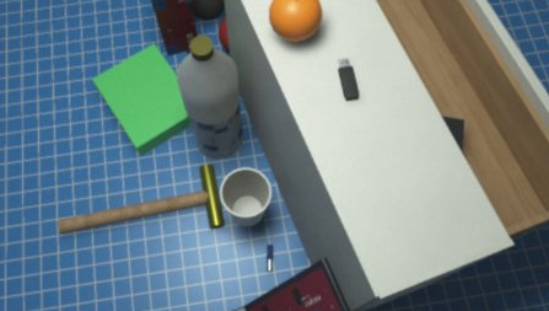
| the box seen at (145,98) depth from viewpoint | 97.8 centimetres |
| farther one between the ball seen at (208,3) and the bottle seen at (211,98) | The ball |
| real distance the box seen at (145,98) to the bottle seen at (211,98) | 25.9 centimetres |
